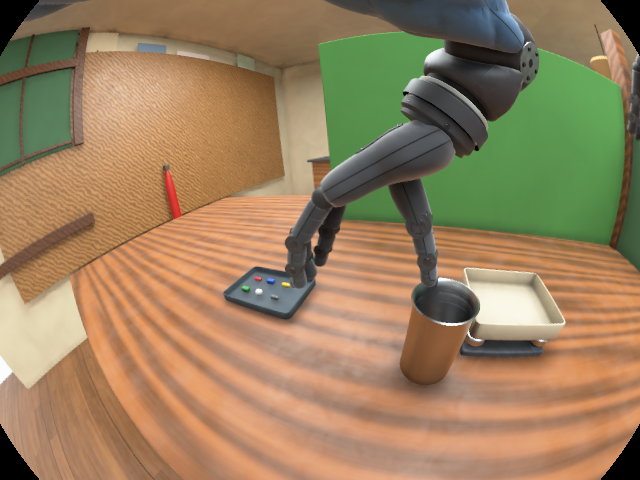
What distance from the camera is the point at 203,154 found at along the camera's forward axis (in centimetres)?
220.5

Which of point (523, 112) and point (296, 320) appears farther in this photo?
point (523, 112)

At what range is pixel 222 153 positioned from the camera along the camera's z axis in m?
2.47

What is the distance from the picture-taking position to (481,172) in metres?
0.50

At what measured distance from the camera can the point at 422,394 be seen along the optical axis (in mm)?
190

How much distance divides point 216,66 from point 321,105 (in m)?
1.94

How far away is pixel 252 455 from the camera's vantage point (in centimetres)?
14.0

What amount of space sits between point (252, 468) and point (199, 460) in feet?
0.20

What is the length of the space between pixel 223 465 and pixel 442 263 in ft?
1.66

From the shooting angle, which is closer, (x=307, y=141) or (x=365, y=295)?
(x=365, y=295)

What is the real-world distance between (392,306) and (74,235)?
2184 mm

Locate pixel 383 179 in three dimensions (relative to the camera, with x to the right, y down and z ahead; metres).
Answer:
(0.040, -0.038, 0.134)

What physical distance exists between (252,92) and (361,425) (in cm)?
366.8

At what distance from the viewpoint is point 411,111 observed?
0.11 metres

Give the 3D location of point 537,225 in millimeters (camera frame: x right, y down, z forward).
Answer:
(693, -46, 466)

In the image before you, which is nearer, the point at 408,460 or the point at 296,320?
the point at 408,460

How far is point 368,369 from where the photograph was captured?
0.24 meters

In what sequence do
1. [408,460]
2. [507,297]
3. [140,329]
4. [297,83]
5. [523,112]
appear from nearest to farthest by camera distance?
[408,460]
[507,297]
[140,329]
[523,112]
[297,83]

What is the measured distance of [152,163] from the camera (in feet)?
5.37

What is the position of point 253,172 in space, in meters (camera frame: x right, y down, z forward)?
(-0.976, -0.991, 3.066)

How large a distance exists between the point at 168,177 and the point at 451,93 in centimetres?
234.8

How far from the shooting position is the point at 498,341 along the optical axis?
0.699ft

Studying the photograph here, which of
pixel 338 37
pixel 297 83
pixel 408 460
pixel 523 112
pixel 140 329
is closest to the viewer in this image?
pixel 408 460
